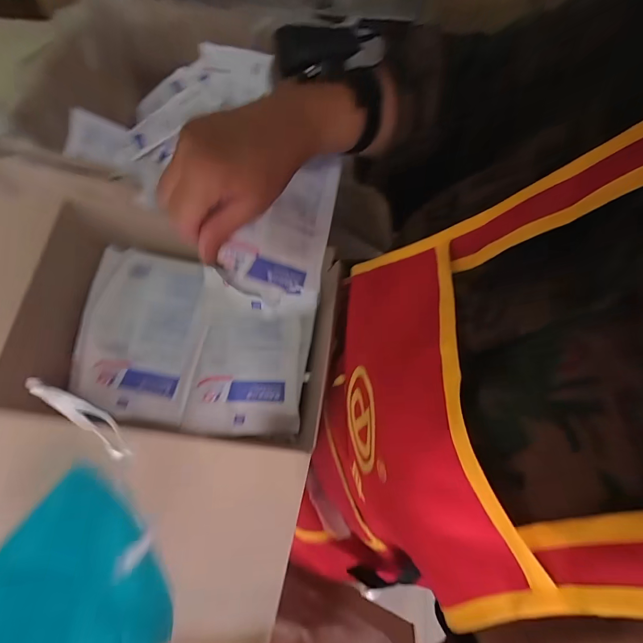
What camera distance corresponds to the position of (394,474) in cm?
21.3

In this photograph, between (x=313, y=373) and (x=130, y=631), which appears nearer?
(x=130, y=631)

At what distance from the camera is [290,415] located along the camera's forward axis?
0.374 metres

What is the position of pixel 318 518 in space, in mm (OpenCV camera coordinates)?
(-4, 226, 391)

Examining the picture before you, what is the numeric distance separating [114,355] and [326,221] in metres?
0.275

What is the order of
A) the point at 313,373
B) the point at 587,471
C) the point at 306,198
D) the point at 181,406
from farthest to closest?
the point at 313,373
the point at 181,406
the point at 306,198
the point at 587,471

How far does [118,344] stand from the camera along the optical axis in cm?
38.1

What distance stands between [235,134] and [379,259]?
0.469 ft

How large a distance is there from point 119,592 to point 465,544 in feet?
0.575

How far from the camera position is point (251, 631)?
30.7 cm

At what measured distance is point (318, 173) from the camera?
32.5 centimetres

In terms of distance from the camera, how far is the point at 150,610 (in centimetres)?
17.8

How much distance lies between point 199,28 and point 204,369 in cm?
82.8

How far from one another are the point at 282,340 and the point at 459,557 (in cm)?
25.8

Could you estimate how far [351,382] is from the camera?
30.8 centimetres

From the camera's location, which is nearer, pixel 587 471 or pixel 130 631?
pixel 587 471

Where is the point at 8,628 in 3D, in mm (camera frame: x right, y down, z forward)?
(-119, 116, 129)

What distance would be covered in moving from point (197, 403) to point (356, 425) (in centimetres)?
17.6

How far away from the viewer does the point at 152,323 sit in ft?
1.282

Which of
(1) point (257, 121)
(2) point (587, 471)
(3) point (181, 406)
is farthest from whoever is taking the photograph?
(3) point (181, 406)

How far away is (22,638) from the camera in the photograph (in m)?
0.133

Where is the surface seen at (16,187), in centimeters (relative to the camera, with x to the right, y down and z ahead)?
(-52.3, -22.9, 58.4)

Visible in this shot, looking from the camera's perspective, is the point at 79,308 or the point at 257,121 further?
the point at 79,308
